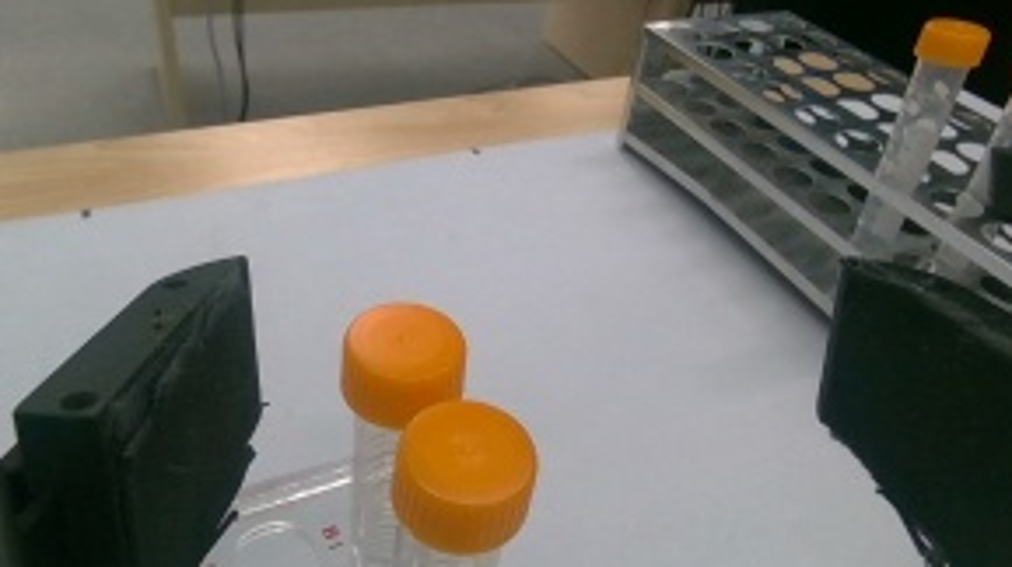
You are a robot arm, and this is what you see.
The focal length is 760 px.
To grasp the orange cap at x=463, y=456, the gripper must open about 2 centimetres.
